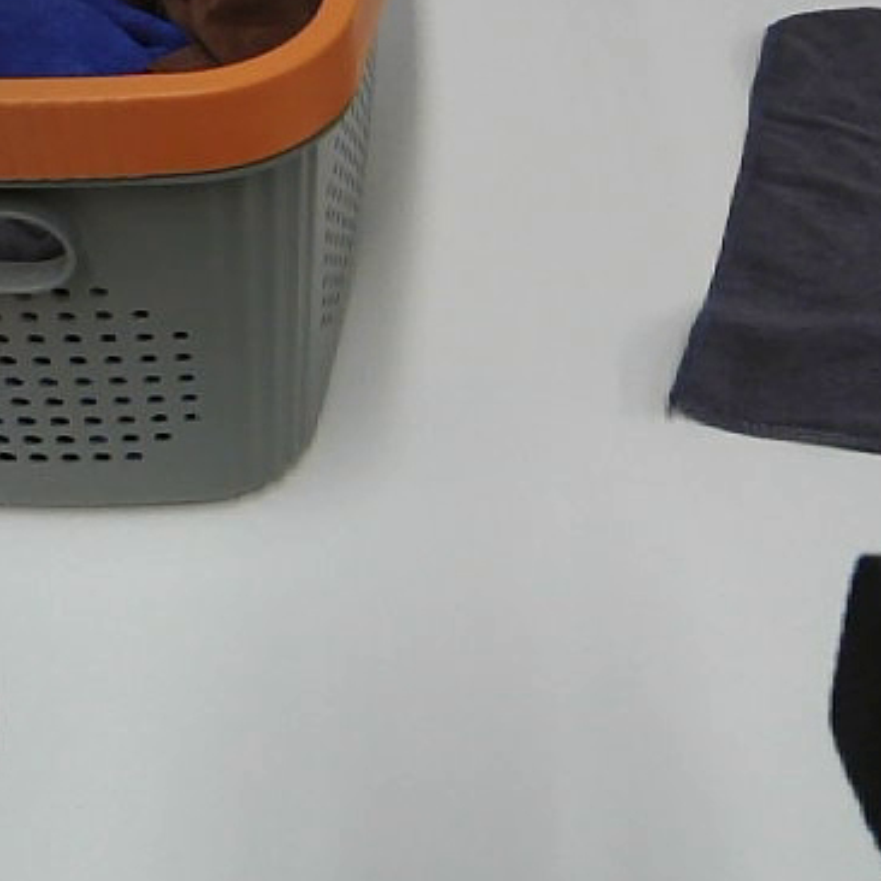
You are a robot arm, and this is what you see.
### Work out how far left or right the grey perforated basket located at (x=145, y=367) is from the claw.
Left by 7.7 cm

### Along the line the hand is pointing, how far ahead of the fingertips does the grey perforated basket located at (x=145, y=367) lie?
23.1 cm

